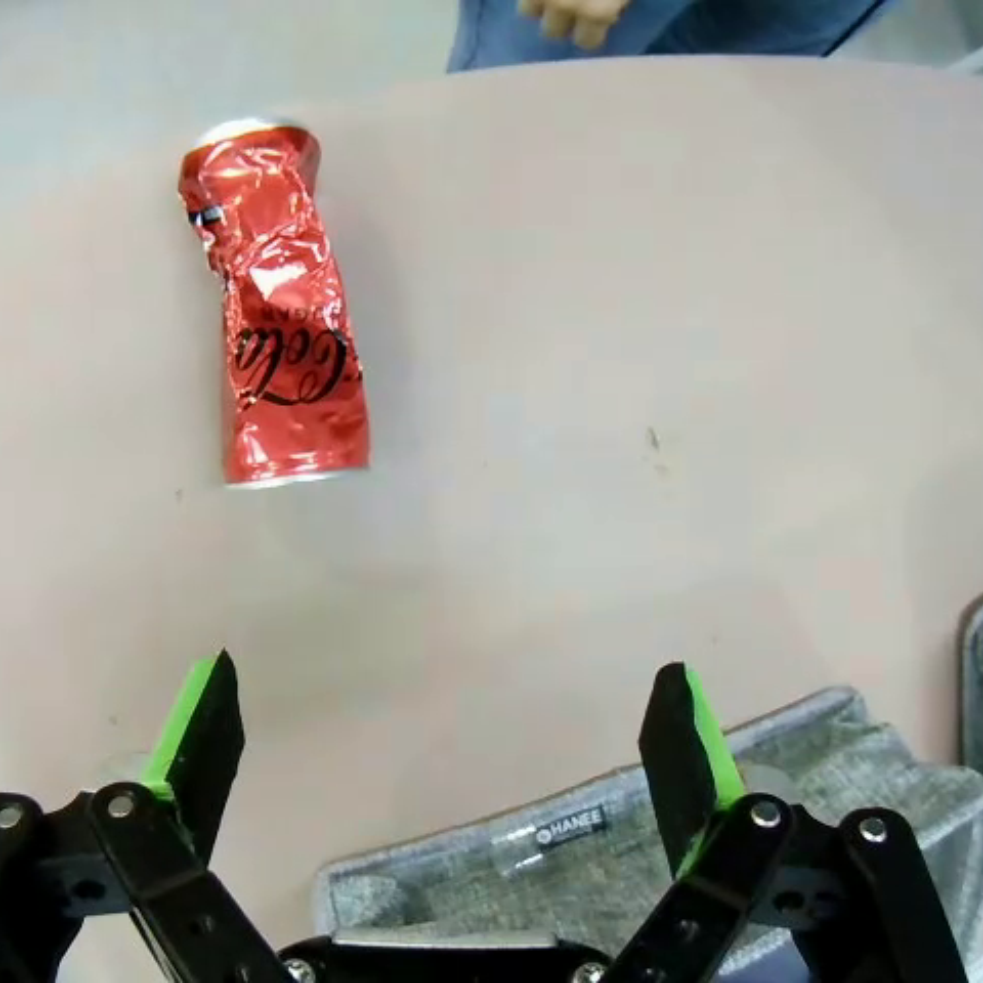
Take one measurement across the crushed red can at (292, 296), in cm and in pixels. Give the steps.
Real size: about 4.1 cm
Opposite edges: (223, 308), (342, 289)
Size in the image = sqrt((342 - 223)^2 + (308 - 289)^2) = 121 px
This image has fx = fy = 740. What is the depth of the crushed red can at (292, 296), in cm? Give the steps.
Depth = focal length * real size / size in the image = 740 * 4.1 / 121 = 25.1 cm
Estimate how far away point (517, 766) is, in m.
0.30
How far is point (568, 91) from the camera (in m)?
0.29
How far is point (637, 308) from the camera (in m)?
0.30
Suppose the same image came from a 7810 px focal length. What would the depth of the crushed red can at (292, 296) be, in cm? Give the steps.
Depth = focal length * real size / size in the image = 7810 * 4.1 / 121 = 264.6 cm
